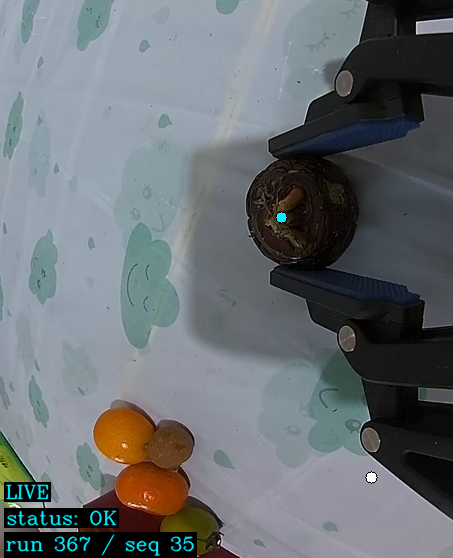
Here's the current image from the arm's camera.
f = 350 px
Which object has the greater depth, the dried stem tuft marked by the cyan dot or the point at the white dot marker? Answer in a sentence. For the dried stem tuft marked by the cyan dot versus the point at the white dot marker, the deeper object is the point at the white dot marker.
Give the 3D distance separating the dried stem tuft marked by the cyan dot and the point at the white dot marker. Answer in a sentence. distance from the dried stem tuft marked by the cyan dot to the point at the white dot marker is roughly 120 millimetres
